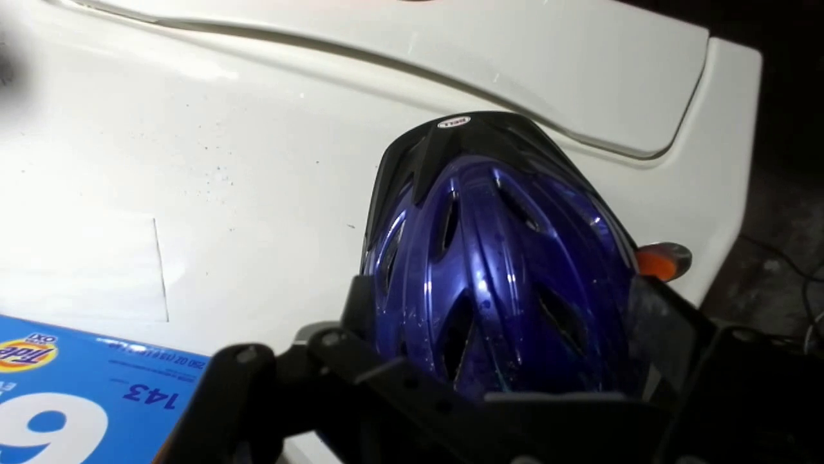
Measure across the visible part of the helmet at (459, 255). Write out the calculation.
True size ≈ 19.1 cm
Endpoints: (362, 258), (633, 250)
Size in the image = √((633 - 362)² + (258 - 250)²) = 271 px
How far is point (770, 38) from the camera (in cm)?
120.7
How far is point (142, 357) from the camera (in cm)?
42.9
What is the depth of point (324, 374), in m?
0.11
